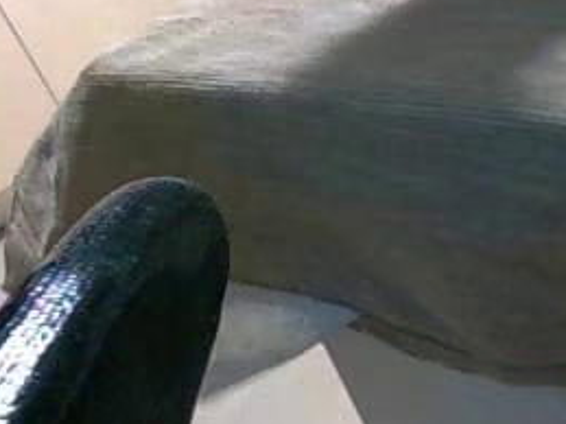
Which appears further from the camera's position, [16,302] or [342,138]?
[342,138]

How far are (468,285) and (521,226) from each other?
0.03 meters

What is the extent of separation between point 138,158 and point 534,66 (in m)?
0.14

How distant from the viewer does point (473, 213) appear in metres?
0.20

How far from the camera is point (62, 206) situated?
324 millimetres

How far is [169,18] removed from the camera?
294 mm

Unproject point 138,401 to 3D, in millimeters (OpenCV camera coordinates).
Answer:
(-12, 16, 78)

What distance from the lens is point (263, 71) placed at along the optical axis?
233 mm

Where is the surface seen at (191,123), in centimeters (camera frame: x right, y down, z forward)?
(-2.5, -2.5, 25.3)

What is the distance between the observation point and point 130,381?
7.6 cm

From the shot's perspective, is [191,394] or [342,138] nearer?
[191,394]

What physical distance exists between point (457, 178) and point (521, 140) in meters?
0.02

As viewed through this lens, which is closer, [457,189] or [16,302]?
[16,302]

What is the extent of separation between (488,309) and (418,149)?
0.05 m

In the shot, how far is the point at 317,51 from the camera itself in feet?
0.76

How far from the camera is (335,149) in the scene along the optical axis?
0.22 m

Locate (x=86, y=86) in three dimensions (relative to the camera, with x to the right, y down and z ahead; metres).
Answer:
(-0.060, -0.039, 0.288)

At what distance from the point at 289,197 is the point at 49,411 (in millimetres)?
179

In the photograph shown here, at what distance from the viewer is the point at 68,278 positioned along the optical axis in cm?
7.8

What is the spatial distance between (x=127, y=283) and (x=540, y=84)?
0.399 ft

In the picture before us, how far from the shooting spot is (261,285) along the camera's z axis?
0.29 meters
